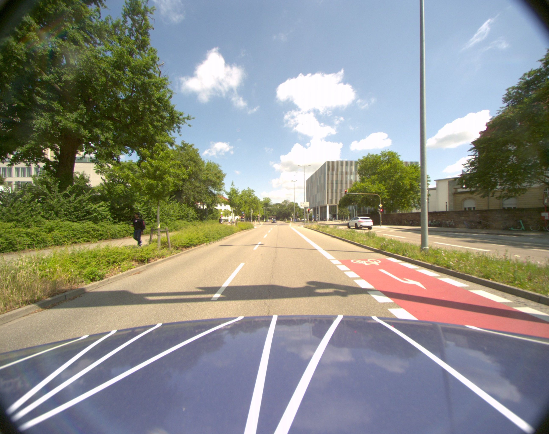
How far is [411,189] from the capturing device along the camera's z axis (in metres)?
39.4

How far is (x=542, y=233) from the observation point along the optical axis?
16.8 metres

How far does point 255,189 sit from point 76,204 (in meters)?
60.0

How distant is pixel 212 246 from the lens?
12018 mm

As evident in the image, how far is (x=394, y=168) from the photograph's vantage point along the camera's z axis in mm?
36805

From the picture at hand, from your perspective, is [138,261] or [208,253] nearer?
[138,261]

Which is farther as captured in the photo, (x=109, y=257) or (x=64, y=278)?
(x=109, y=257)

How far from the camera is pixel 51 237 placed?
9345 mm

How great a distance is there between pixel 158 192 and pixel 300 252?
6.55 meters

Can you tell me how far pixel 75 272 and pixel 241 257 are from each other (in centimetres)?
498

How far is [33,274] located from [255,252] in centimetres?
685

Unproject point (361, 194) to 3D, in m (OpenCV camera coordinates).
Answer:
(15.49, -4.53, 34.83)

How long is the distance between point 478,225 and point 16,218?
38449 millimetres

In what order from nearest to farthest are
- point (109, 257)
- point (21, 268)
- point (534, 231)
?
point (21, 268)
point (109, 257)
point (534, 231)

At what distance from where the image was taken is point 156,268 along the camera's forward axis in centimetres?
665

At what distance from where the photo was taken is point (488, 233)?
1856 centimetres

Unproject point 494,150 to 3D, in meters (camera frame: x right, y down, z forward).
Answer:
(20.05, -6.32, 17.69)

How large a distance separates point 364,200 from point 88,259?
136 feet

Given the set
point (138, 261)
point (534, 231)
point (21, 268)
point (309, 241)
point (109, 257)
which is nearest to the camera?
point (21, 268)

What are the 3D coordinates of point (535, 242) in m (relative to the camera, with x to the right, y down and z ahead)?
(18.26, 1.62, 13.53)

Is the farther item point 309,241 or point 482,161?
point 482,161

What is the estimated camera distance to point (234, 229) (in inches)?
741

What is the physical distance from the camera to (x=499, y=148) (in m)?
17.4
